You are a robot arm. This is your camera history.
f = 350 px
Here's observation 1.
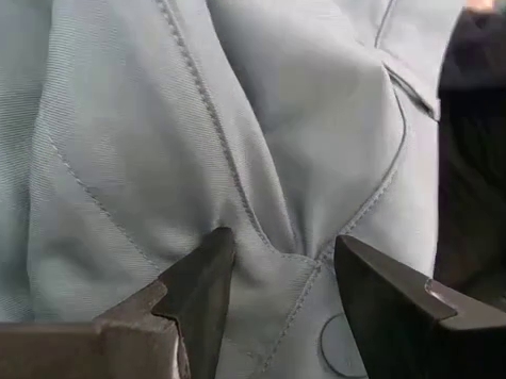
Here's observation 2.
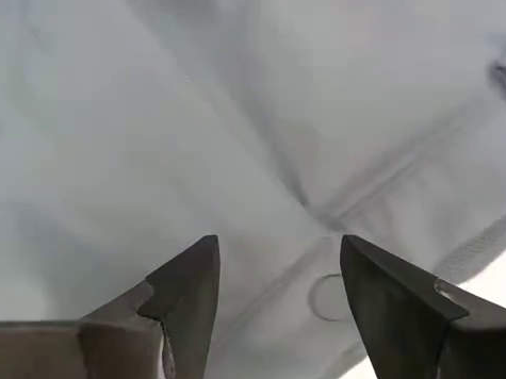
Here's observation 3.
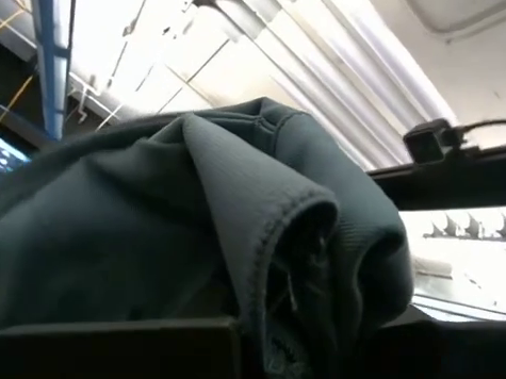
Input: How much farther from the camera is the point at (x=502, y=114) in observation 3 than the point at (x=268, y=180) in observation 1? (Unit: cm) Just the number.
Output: 165.0
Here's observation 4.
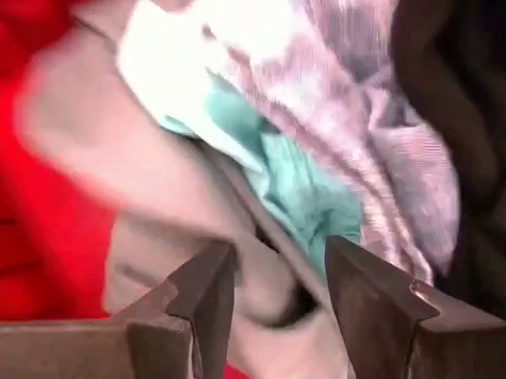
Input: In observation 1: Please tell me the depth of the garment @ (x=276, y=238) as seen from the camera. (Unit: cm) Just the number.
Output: 10.6
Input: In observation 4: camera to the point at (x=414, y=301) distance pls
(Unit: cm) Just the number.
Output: 6.5
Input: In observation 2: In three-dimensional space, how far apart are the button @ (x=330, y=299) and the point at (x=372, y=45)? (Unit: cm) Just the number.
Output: 11.6
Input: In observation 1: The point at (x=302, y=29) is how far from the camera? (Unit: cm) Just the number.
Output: 10.3
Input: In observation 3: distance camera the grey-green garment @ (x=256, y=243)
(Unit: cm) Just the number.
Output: 6.8
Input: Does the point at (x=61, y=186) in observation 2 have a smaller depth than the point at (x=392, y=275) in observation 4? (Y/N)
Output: N.
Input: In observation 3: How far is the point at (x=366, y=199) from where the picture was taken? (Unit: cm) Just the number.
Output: 7.9
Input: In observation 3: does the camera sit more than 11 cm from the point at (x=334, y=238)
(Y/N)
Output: N.
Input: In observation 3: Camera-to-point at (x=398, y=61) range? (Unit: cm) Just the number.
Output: 141.7
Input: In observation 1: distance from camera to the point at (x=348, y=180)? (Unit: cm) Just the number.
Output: 10.9
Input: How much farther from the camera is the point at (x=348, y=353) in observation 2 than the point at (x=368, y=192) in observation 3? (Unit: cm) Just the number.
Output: 7.8
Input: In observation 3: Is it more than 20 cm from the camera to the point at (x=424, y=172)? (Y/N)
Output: Y.
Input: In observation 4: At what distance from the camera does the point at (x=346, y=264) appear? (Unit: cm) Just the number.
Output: 8.8
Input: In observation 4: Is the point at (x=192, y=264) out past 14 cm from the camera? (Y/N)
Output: N.
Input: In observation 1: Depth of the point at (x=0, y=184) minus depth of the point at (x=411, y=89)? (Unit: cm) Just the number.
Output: -3.2
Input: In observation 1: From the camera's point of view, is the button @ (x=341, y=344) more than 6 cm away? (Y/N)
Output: Y.
